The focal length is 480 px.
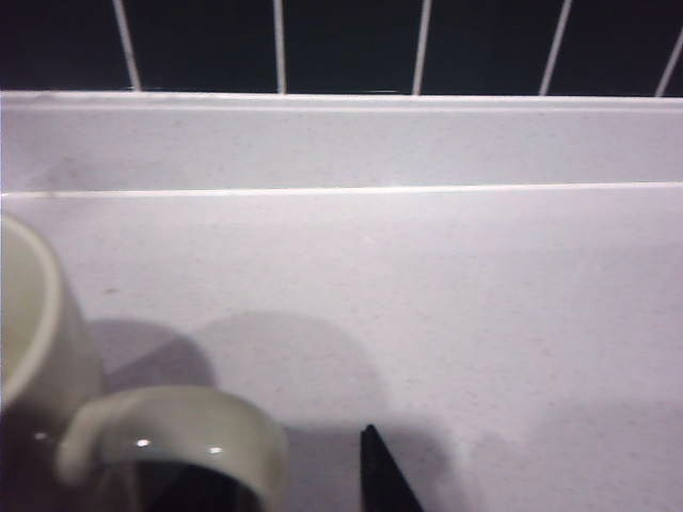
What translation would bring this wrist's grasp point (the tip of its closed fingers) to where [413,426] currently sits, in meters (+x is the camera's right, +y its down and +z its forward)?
(0.033, 0.024, 0.079)

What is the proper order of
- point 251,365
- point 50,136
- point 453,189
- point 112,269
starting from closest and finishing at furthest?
point 251,365, point 112,269, point 50,136, point 453,189

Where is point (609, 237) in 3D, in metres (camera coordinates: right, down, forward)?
(0.149, -0.010, 0.277)

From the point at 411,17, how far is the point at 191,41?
0.117 metres

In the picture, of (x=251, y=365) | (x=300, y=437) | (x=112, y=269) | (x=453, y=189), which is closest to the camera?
(x=300, y=437)

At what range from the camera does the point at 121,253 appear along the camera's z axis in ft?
0.793

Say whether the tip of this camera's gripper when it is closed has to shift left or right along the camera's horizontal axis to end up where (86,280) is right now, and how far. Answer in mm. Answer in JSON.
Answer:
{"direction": "left", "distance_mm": 111}

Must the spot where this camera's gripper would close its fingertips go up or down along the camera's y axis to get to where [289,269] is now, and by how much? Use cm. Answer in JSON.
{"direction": "up", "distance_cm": 3.0}

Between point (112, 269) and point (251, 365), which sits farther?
point (112, 269)

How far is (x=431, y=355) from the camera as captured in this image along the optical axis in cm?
20.1

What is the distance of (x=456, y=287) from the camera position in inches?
9.29

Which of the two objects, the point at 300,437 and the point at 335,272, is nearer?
the point at 300,437

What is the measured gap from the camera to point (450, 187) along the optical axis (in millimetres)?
308

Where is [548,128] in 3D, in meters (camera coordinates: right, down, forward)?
(0.120, -0.075, 0.292)

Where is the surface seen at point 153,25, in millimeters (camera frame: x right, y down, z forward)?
(-98, -116, 247)

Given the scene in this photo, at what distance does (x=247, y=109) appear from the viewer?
10.40 inches

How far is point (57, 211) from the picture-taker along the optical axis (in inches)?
10.51

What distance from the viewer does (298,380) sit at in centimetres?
18.8

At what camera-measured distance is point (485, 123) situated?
0.285 m

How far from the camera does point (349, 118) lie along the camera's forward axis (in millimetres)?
273

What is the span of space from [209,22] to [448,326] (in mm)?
193

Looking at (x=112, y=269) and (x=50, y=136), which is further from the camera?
(x=50, y=136)

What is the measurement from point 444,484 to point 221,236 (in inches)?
6.44

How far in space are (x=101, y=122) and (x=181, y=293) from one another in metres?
0.110

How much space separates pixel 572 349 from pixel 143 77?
252 mm

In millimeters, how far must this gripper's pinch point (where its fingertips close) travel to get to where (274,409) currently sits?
85

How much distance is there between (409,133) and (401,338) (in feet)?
0.429
